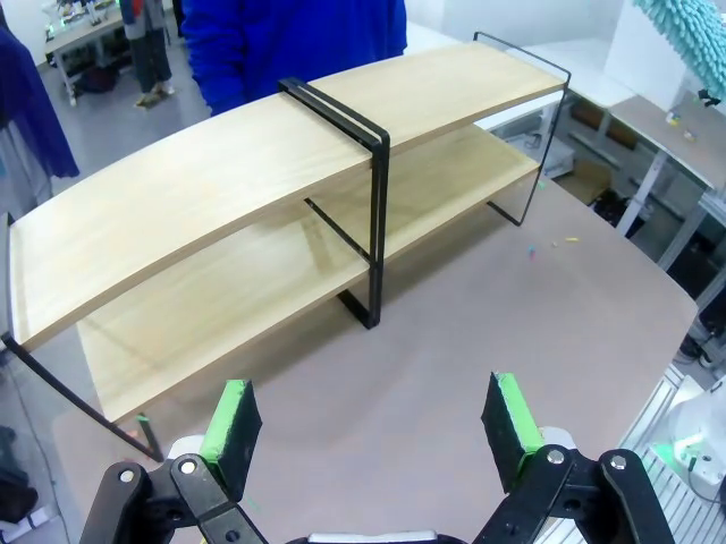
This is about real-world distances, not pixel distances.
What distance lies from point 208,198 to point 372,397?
1.266ft

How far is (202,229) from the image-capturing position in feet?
1.149

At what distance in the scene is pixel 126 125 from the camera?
8.359 feet

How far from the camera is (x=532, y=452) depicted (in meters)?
0.096

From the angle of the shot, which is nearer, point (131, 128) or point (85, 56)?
point (131, 128)

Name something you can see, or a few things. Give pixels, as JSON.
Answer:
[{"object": "shelves", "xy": [284, 215]}]

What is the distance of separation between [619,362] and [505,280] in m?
0.270

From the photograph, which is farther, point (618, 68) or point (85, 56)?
point (85, 56)

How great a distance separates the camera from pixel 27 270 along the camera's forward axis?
324 mm

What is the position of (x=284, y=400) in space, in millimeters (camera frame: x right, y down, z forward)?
(-120, 188, 604)

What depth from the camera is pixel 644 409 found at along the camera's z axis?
0.715 meters

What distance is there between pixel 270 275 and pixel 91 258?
0.257 m

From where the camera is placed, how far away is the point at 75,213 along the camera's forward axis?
1.213 feet

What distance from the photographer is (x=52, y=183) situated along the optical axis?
2.075 meters

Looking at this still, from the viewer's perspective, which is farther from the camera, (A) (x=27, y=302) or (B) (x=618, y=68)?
(B) (x=618, y=68)

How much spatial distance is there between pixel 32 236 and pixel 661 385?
1.163m

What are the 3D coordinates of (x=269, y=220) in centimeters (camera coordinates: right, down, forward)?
(-14.4, -8.9, 62.1)

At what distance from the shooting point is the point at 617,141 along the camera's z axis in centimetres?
262.0
